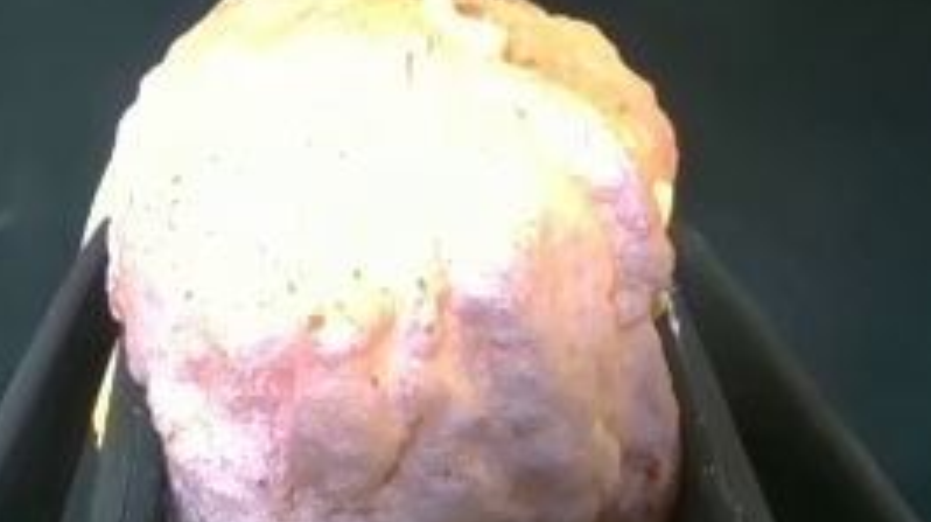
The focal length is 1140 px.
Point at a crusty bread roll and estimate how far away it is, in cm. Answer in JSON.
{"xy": [393, 173], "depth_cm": 8.9}
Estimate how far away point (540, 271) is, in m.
0.09
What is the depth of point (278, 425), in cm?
8.5
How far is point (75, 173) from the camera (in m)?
0.19
